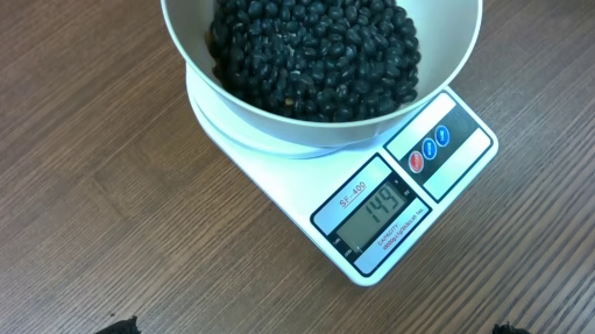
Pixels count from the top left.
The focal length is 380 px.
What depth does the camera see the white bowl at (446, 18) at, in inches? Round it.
9in.
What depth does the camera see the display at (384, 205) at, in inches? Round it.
10in.
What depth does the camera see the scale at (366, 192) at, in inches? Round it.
10in.
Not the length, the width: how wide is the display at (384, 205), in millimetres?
22mm.
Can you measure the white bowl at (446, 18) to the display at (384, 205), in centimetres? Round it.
12cm.
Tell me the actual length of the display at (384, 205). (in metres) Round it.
0.05m.
